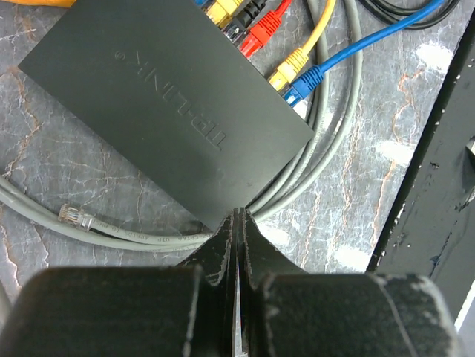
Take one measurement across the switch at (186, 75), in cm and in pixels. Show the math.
Actual span ≈ 9.8 cm
Edges: (121, 153), (222, 33)
Apparent span = sqrt((222 - 121)^2 + (153 - 33)^2) = 157 px
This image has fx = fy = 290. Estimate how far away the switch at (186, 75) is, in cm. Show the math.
Depth = focal length * actual span / apparent span = 290 * 9.8 / 157 = 18.1 cm
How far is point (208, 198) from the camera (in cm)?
19.9
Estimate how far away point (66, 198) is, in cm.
20.4
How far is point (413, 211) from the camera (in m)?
0.269
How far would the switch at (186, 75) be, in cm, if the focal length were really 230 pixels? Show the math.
Depth = focal length * actual span / apparent span = 230 * 9.8 / 157 = 14.4 cm
